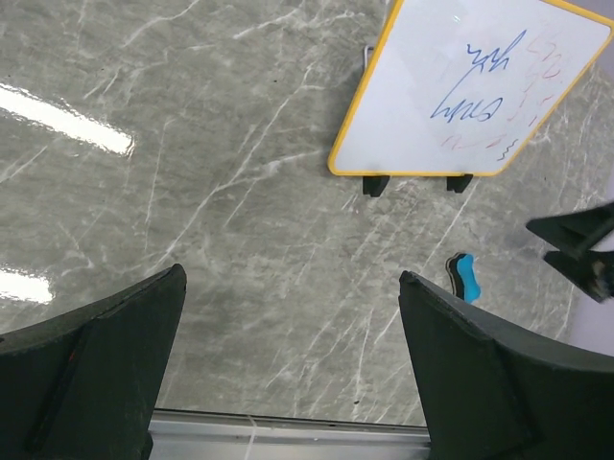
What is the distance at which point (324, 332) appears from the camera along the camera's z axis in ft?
1.465

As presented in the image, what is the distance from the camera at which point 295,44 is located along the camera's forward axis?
1.304ft

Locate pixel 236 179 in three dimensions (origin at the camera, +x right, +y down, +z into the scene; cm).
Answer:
(-6.9, -5.3, 37.8)

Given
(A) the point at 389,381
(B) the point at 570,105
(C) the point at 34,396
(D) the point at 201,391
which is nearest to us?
(C) the point at 34,396

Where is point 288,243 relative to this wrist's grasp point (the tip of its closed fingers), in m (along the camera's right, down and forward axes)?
(-0.013, -0.005, 0.264)

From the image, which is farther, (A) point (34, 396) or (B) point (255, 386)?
(B) point (255, 386)

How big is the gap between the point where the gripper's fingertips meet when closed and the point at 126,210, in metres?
0.240

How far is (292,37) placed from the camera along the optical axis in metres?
0.394

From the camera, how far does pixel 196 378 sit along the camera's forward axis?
37.5 centimetres

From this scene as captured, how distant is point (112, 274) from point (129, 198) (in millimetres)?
69

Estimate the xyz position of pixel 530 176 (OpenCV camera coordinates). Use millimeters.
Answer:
(377, -94, 626)

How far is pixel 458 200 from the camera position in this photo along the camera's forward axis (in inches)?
21.34

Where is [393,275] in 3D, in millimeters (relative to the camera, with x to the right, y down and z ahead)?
(116, 57, 493)

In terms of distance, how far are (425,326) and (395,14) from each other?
275mm

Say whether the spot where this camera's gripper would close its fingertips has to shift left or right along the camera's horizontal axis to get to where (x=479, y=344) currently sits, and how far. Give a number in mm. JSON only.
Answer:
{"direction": "right", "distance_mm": 44}

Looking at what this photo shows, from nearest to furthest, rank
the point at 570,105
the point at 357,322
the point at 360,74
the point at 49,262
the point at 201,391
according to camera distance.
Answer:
the point at 49,262 < the point at 201,391 < the point at 360,74 < the point at 357,322 < the point at 570,105

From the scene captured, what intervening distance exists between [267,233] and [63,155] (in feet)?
0.638

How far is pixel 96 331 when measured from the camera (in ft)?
0.290

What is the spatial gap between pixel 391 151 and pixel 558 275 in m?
0.500

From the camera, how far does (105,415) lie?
92mm

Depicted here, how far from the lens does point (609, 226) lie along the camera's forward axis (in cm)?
39.7

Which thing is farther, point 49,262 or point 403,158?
point 403,158

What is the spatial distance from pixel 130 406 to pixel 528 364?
101 millimetres

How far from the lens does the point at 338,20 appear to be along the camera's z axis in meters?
0.420

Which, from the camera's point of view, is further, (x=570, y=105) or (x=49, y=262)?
(x=570, y=105)

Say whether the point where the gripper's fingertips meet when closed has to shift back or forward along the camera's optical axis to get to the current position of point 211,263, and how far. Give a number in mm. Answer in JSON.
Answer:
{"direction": "forward", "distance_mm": 224}
